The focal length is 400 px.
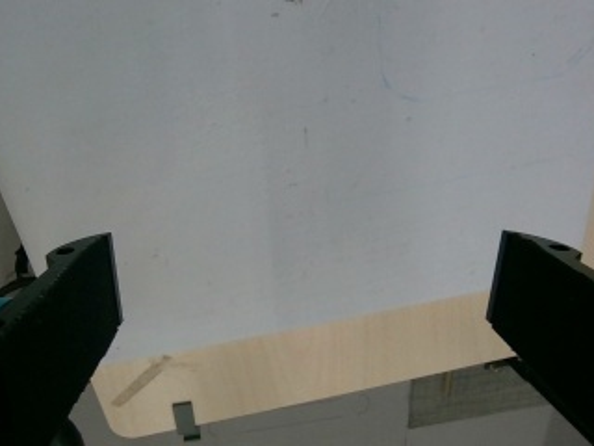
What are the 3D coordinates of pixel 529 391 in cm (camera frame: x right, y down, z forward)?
(95.7, 69.5, 175.5)

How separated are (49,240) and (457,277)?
376mm

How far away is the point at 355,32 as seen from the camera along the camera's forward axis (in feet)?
0.990

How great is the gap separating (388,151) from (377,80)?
58 mm

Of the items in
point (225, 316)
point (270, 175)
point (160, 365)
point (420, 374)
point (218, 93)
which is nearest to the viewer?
point (218, 93)

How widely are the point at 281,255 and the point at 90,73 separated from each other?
0.208m

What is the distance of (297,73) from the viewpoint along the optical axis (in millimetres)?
303

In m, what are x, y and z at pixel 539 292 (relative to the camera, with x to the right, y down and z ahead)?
(0.051, 0.015, 0.090)

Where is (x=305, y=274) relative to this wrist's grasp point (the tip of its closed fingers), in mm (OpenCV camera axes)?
(9, 41, 262)

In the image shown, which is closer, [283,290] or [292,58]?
[292,58]

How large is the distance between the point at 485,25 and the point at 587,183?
0.190 m

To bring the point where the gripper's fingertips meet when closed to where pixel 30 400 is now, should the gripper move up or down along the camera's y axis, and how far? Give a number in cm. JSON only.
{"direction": "down", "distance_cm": 2.2}

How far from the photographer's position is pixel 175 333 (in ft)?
1.219

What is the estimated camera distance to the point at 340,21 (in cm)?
29.6

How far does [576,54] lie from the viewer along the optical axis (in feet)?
1.154

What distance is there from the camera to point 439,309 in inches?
17.77

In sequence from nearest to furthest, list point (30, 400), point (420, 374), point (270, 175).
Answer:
1. point (30, 400)
2. point (270, 175)
3. point (420, 374)

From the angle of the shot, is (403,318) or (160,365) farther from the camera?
(403,318)

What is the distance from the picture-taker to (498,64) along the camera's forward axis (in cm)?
33.8

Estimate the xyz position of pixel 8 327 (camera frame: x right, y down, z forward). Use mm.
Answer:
(-43, 16, 57)

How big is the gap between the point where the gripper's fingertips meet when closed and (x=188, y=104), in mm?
217

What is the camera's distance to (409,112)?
336 millimetres

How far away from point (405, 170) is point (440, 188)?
4.0 centimetres

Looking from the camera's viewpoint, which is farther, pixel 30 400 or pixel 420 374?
pixel 420 374

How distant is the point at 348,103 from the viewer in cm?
32.1

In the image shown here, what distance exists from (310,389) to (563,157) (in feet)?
1.124

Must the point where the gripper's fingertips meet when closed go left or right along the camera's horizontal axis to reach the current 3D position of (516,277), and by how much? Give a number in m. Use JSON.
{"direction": "right", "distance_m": 0.052}
